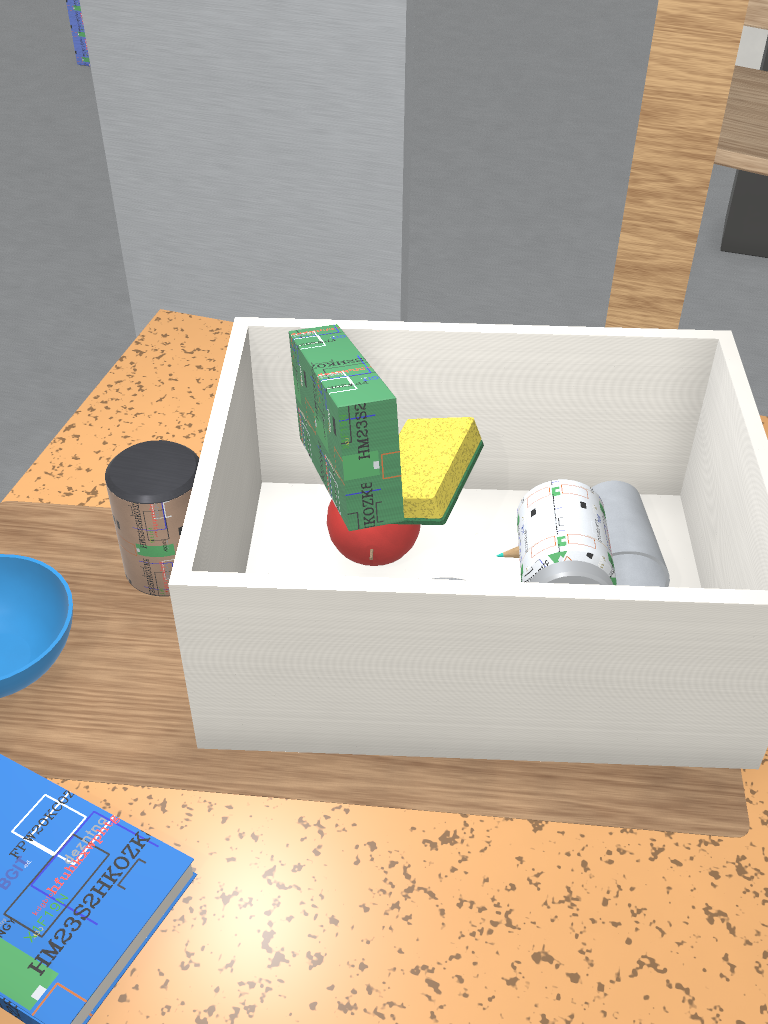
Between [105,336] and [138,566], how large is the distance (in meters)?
1.631

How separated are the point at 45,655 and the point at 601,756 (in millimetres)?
402

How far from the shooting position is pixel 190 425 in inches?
42.71

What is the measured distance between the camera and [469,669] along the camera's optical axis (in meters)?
0.738

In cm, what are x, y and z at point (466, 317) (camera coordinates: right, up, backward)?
(18.2, 42.8, -248.3)

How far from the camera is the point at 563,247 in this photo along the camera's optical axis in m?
2.711

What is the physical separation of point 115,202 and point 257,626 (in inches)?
62.04

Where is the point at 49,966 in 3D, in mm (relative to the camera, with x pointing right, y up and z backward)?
(-199, -270, -670)

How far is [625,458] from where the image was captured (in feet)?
3.226

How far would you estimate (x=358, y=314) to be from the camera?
2.098m

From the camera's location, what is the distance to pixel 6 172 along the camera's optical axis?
2.982 m

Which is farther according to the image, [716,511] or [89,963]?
[716,511]

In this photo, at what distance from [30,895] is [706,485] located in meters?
0.591

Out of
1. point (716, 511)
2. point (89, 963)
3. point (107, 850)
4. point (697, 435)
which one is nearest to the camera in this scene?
point (89, 963)

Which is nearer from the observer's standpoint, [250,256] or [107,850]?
[107,850]

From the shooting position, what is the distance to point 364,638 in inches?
28.39

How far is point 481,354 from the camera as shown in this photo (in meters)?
0.916

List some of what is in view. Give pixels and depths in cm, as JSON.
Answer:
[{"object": "sponge", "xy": [436, 466], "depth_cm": 85.5}, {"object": "jar", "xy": [564, 535], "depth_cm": 76.2}]
